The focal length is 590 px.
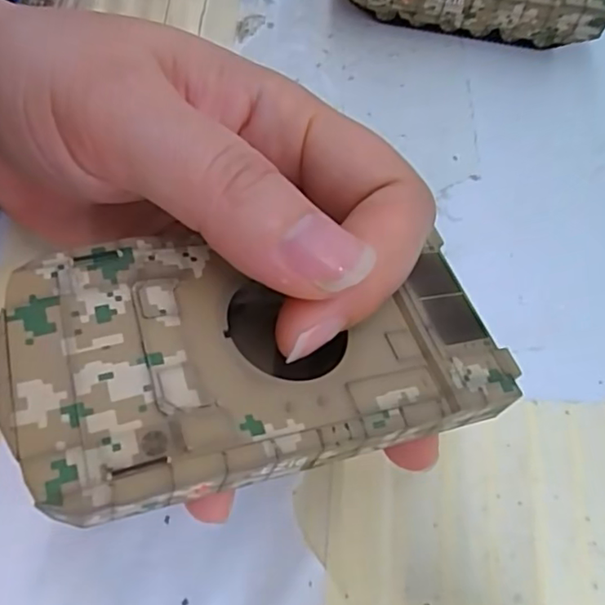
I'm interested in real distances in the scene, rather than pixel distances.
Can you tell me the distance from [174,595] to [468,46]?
20.6 centimetres

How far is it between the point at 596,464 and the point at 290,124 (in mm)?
124

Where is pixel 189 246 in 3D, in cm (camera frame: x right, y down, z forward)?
(-2.3, -1.1, 11.9)

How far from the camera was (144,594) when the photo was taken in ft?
0.486

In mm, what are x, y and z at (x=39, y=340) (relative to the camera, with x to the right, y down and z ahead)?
(-47, 7, 103)

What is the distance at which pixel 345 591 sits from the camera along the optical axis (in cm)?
15.2

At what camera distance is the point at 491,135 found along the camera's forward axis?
205mm

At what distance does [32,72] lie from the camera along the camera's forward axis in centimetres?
11.3

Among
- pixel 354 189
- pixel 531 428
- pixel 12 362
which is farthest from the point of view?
pixel 531 428

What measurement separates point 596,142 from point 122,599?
0.664 ft

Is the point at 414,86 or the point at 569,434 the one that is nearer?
the point at 569,434

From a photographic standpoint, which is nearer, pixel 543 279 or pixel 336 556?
pixel 336 556

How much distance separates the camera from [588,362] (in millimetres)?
179

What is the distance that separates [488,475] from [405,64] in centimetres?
14.4

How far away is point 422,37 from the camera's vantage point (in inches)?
8.65

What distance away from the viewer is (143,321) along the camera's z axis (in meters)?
0.107

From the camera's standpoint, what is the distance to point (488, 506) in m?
0.162

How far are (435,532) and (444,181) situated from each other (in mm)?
107

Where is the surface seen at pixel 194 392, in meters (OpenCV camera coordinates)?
(-0.019, 0.015, 0.102)

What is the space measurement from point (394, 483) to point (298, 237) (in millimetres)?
87

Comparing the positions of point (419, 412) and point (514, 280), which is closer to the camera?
point (419, 412)

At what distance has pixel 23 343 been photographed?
0.334 ft

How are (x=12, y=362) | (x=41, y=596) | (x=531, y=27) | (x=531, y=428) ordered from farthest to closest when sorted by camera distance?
(x=531, y=27), (x=531, y=428), (x=41, y=596), (x=12, y=362)
